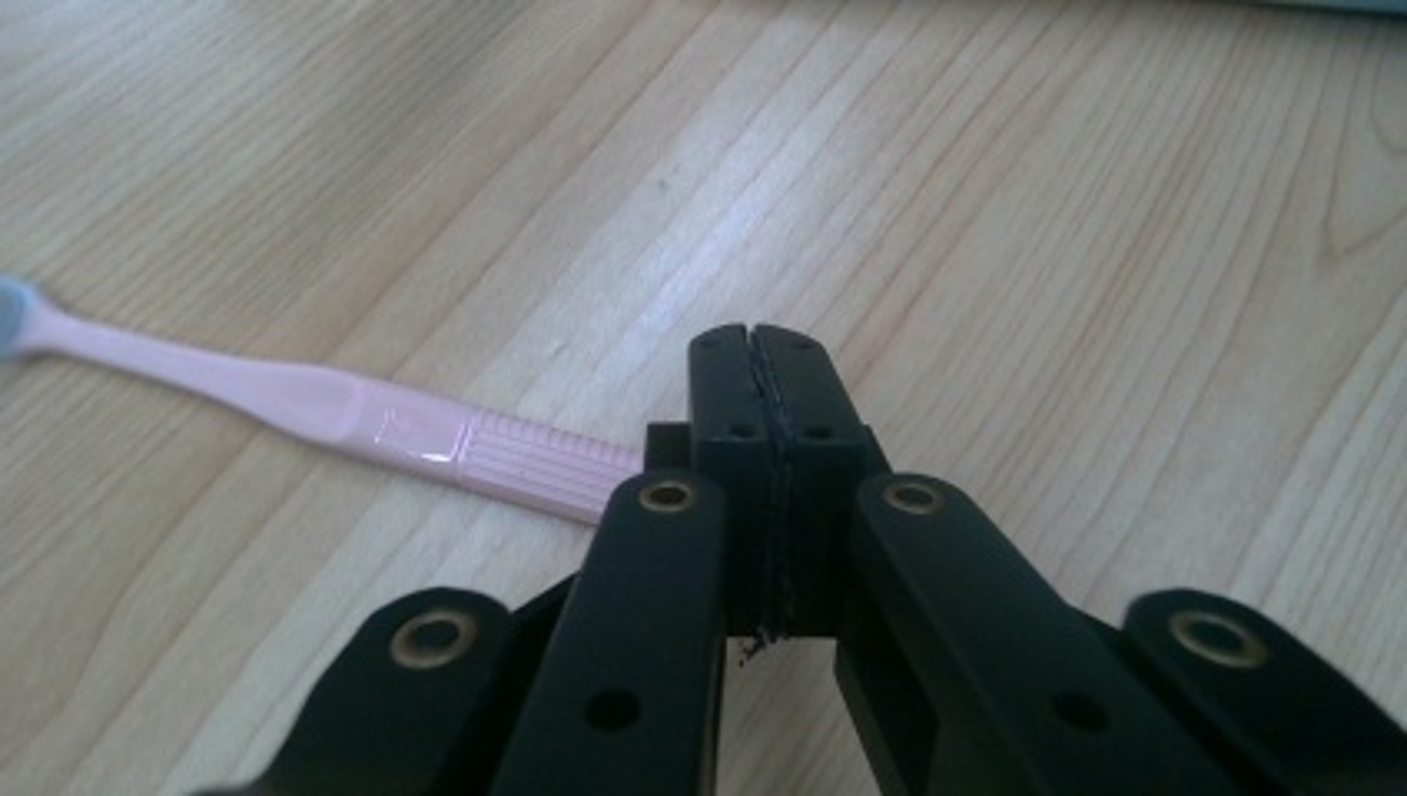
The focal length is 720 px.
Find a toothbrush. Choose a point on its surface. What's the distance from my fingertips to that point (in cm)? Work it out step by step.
Where the fingertips would meet: at (767, 411), depth ≈ 11.2 cm
Toothbrush: at (555, 472), depth ≈ 11.6 cm
Ahead = object depth - fingertip depth = 11.6 - 11.2 = 0.4 cm
Right of the fingertips ≈ -3.4 cm
Down from the fingertips ≈ 1.0 cm
Distance = sqrt(ahead^2 + right^2 + down^2) = sqrt(0.4^2 + (-3.4)^2 + 1.0^2) = 3.6 cm
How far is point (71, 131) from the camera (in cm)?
12.9
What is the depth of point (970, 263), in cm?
12.8
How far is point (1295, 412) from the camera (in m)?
0.123
